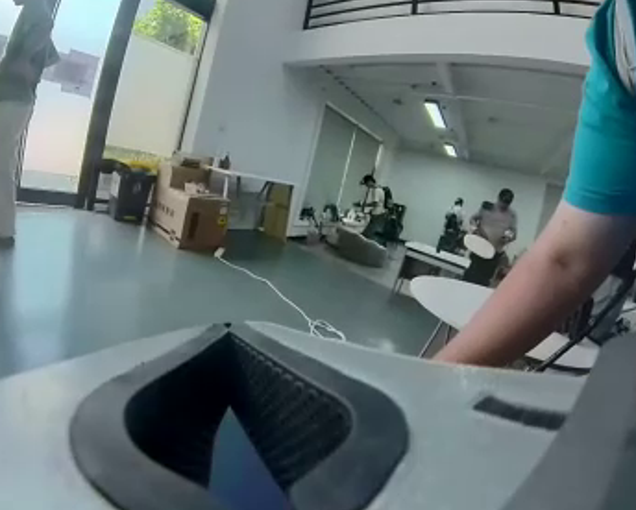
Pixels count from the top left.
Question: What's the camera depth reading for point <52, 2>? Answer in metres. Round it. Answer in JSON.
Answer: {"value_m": 1.0}

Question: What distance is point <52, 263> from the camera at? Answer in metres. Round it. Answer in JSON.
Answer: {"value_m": 1.2}

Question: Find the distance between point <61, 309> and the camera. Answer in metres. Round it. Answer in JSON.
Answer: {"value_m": 1.0}

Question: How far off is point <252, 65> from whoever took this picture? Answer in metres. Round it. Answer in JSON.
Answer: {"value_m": 2.9}

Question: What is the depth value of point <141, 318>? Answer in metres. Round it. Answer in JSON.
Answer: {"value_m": 1.2}

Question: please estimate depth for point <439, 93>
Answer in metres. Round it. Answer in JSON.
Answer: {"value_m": 3.8}

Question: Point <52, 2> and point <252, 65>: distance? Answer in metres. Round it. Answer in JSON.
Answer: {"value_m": 2.4}

